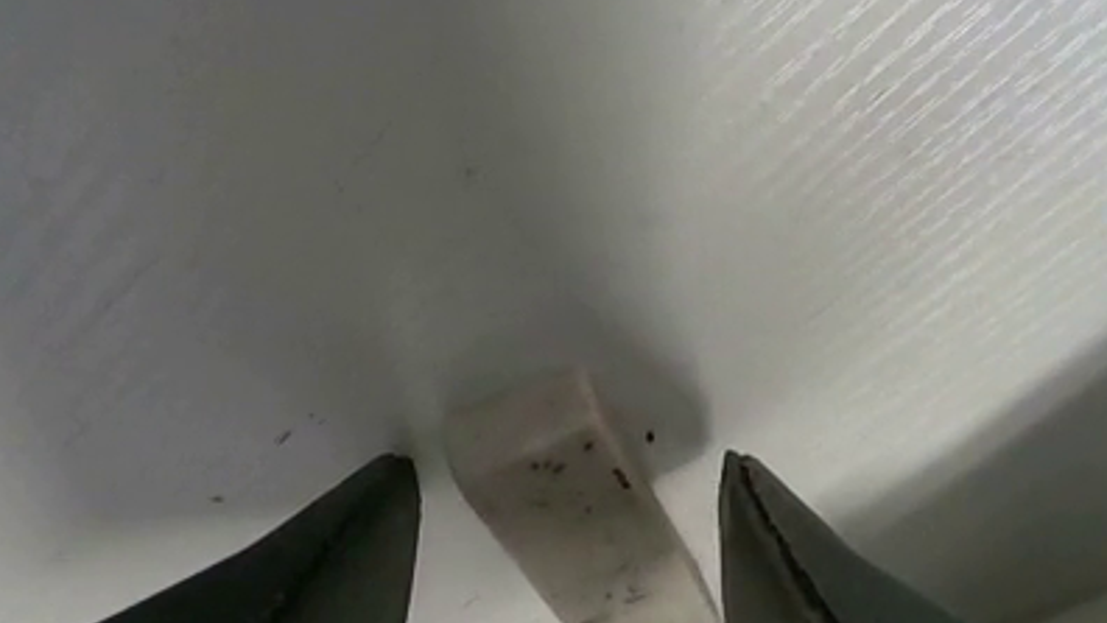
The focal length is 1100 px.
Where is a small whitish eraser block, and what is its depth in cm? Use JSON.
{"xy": [577, 518], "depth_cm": 14.6}
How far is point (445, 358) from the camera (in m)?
0.138
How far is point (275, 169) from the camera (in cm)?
11.7
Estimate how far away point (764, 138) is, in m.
0.126
